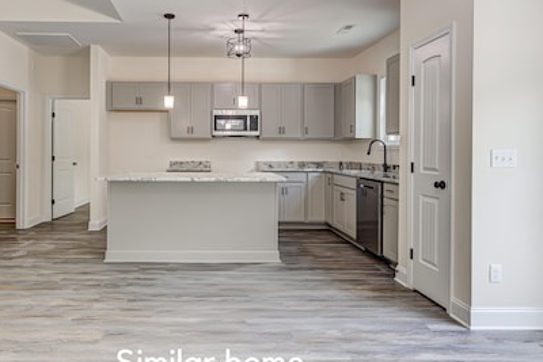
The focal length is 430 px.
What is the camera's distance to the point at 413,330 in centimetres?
310

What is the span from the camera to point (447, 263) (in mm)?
3438

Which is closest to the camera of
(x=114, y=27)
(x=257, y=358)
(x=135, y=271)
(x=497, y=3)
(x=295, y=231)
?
(x=257, y=358)

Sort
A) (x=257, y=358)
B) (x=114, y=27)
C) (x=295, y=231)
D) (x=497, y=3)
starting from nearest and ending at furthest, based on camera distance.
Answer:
1. (x=257, y=358)
2. (x=497, y=3)
3. (x=114, y=27)
4. (x=295, y=231)

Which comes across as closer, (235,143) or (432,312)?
(432,312)

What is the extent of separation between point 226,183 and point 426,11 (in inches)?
96.8

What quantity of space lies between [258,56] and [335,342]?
5.19m

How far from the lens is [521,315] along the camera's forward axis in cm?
322

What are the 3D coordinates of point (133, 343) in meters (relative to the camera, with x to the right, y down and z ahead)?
(-0.86, 1.00, 2.62)

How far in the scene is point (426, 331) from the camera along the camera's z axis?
309 cm

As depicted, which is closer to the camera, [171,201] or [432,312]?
[432,312]

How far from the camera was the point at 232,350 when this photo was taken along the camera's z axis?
8.60 feet

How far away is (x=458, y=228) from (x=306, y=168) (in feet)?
12.5

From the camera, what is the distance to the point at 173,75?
6.89m

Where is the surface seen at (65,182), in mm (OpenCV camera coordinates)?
(-3757, 32, 7409)

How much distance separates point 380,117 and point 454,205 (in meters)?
3.33

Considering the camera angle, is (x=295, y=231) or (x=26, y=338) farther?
(x=295, y=231)

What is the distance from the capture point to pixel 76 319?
293cm

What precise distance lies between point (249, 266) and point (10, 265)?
97.2 inches

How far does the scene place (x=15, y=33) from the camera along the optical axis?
203 inches

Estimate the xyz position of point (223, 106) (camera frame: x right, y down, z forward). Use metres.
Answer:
(-0.79, -1.21, 6.82)

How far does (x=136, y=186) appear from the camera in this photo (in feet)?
14.7

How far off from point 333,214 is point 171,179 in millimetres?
2901
